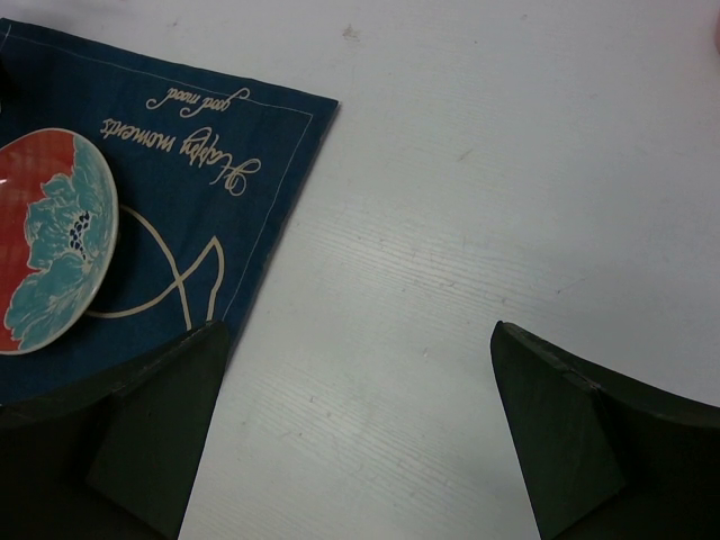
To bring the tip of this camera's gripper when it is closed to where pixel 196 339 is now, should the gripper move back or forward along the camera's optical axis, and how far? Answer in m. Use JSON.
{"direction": "back", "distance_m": 0.025}

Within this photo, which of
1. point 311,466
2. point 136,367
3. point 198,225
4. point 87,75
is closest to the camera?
point 136,367

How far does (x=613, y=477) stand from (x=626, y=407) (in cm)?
1.3

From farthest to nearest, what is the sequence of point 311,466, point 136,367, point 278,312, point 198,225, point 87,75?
1. point 87,75
2. point 198,225
3. point 278,312
4. point 311,466
5. point 136,367

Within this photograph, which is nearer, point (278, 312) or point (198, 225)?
point (278, 312)

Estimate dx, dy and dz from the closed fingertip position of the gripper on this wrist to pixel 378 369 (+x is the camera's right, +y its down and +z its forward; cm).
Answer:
(1.6, 5.2, 17.0)

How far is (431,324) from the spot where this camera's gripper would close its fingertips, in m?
0.17

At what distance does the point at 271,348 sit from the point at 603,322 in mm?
235

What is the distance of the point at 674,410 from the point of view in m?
0.07

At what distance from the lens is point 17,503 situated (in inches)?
2.43

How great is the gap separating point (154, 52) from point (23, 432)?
0.47 metres

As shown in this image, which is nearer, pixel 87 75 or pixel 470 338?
pixel 470 338

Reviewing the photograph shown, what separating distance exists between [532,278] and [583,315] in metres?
0.04

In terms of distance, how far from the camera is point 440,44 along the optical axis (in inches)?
13.81

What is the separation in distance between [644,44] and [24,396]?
0.59 meters

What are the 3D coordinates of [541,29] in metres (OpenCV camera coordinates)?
(0.139, -0.179, 0.329)

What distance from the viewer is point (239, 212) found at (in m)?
0.37

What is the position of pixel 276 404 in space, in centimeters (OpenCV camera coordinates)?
(-6.1, 10.4, 33.7)

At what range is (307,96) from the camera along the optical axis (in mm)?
374

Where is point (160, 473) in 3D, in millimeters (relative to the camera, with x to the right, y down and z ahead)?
(-45, 47, 101)

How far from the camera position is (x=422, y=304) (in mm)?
318

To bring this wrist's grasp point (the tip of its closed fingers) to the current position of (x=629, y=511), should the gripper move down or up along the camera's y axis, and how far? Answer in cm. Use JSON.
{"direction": "down", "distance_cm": 1.9}

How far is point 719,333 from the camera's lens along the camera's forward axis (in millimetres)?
264

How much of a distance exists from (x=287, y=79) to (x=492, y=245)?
0.751 ft

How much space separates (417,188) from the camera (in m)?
0.34

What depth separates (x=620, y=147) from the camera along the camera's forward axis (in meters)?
0.30

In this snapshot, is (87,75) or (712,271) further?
(87,75)
